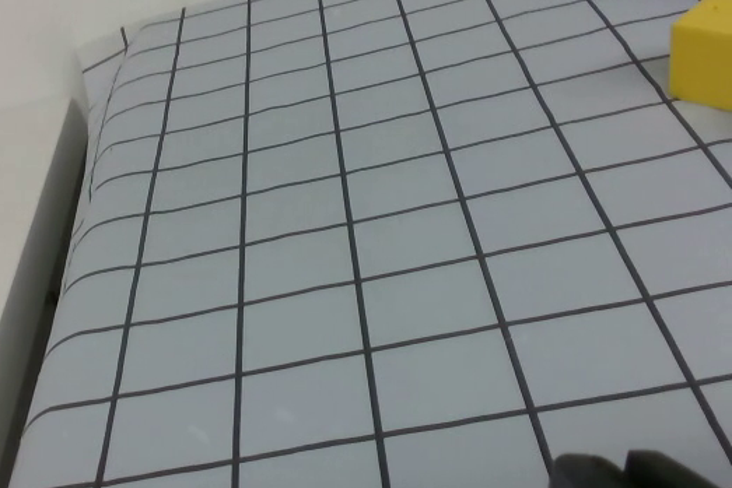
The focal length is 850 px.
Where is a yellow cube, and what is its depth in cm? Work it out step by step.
Location: (704, 51)
Endpoints: (700, 2), (700, 104)
Size in the image = 104 − 2 = 102 px
Actual size ≈ 4.1 cm
Depth = focal length × actual size / size in the image = 850 × 4.1 / 102 = 34.2 cm
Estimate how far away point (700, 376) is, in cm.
25.8
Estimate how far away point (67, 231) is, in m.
0.533
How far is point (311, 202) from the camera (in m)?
0.376
